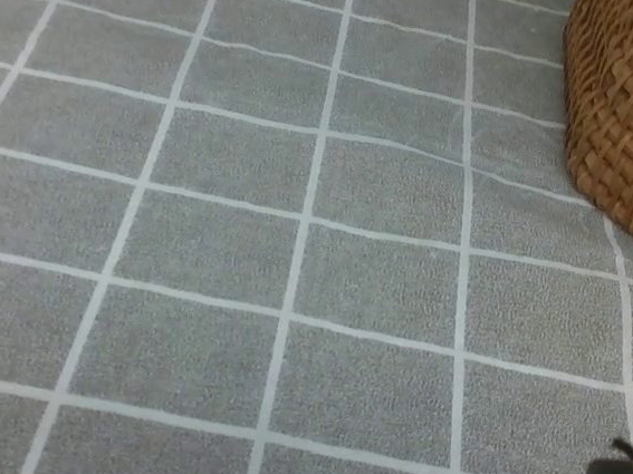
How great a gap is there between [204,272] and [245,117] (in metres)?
0.07

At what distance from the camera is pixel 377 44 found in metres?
0.37

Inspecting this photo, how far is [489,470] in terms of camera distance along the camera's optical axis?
9.59 inches

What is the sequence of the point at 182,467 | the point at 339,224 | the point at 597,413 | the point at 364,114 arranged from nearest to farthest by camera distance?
the point at 182,467, the point at 597,413, the point at 339,224, the point at 364,114

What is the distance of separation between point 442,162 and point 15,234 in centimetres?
13.5

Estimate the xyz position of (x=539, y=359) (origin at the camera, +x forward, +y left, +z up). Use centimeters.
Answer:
(27.2, -6.1, -3.4)

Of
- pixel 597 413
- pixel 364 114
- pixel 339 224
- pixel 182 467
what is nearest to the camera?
pixel 182 467

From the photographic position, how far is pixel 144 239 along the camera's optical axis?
0.28 m

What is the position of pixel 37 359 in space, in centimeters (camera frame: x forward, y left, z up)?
(24.3, 6.7, -3.0)

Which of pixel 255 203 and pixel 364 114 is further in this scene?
pixel 364 114

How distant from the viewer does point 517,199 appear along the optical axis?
1.051ft

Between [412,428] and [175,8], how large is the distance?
18.4 cm

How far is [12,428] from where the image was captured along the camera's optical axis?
22.9cm

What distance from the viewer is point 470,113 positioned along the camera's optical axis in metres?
0.35

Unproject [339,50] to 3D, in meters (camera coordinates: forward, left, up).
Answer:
(0.361, -0.008, 0.066)

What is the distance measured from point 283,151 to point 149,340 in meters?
0.09

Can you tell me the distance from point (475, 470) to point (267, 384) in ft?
0.18

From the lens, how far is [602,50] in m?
0.33

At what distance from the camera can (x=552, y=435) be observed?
0.837 ft

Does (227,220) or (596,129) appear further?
(596,129)

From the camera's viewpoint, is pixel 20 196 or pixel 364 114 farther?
pixel 364 114

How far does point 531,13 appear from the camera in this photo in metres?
0.41

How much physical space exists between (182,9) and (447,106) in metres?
0.10
